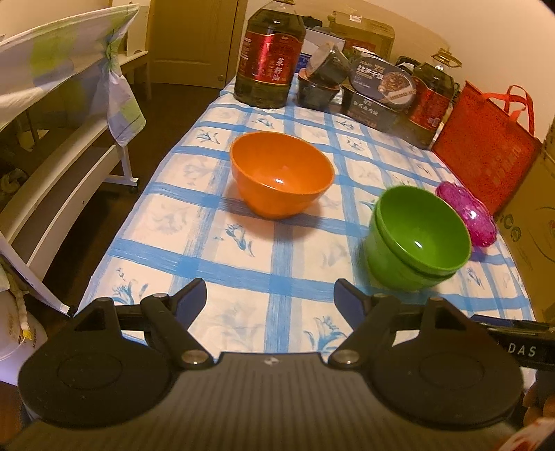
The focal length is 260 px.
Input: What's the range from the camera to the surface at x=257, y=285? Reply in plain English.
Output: 11.6 inches.
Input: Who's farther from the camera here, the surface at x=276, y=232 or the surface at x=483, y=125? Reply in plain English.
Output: I'd go with the surface at x=483, y=125.
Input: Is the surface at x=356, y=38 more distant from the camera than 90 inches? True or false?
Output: false
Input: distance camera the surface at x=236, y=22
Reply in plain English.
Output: Its depth is about 58.3 inches.
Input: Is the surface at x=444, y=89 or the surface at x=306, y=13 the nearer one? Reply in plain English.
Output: The surface at x=444, y=89 is in front.
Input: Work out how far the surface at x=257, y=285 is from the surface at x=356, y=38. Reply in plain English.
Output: Close to 65.8 inches.
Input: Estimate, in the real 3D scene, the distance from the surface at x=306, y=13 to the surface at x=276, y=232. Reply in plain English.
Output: Estimated: 69.2 inches.
